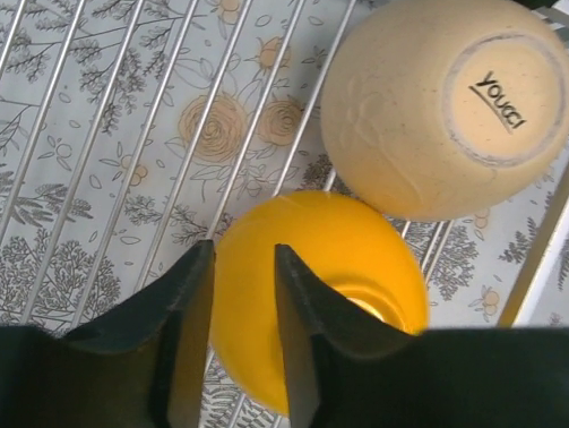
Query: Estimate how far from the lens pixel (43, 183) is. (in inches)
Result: Roughly 9.4 inches from the viewpoint.
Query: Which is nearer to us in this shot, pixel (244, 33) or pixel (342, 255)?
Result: Pixel (342, 255) is in front.
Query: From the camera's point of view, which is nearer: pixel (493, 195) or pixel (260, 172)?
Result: Pixel (493, 195), I think.
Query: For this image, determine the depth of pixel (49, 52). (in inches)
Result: 9.0 inches from the camera.
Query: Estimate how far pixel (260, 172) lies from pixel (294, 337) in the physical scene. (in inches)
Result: approx 7.6 inches
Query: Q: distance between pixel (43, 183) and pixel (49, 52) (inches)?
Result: It comes to 2.9 inches.
